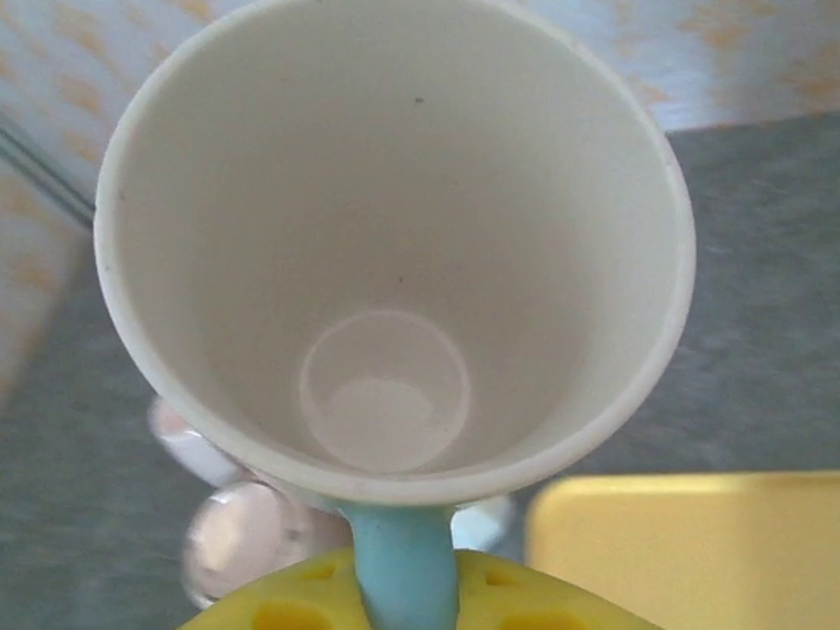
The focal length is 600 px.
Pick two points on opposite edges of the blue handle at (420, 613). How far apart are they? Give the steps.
Physical size ≈ 1.0 cm
Edges: (369, 617), (456, 611)
Size in pixels = sqrt((456 - 369)^2 + (617 - 611)^2) = 87 px
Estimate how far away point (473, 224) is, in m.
0.130
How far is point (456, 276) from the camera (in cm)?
14.1
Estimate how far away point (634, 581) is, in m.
0.369
